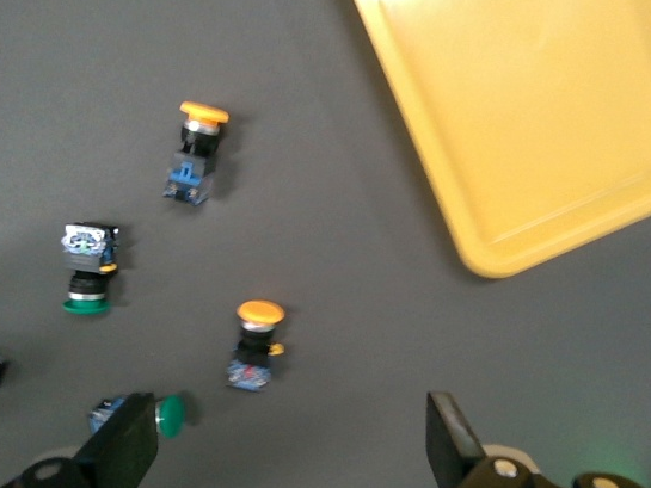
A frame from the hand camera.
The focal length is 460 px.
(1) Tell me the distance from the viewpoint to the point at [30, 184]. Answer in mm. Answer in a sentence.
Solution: In this image, the depth of the point at [30, 184] is roughly 404 millimetres.
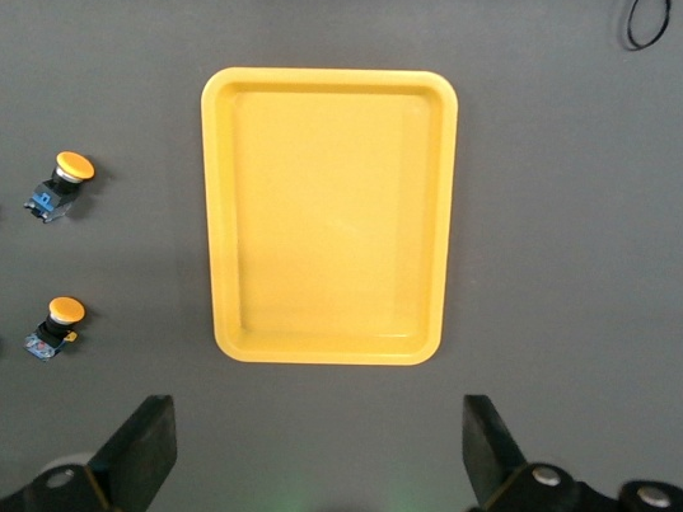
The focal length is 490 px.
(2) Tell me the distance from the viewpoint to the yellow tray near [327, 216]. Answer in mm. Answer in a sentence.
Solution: In this image, the depth of the yellow tray near [327, 216] is roughly 566 millimetres.
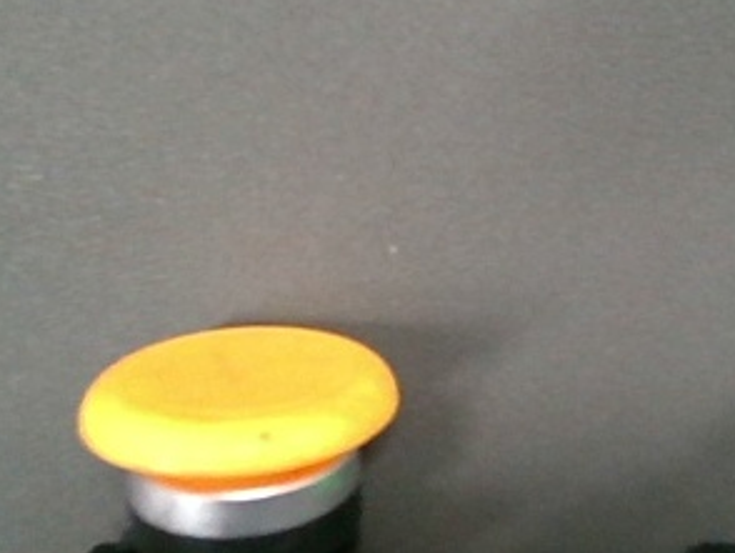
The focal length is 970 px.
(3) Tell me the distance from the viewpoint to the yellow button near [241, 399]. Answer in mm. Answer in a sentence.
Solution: In this image, the depth of the yellow button near [241, 399] is roughly 120 millimetres.
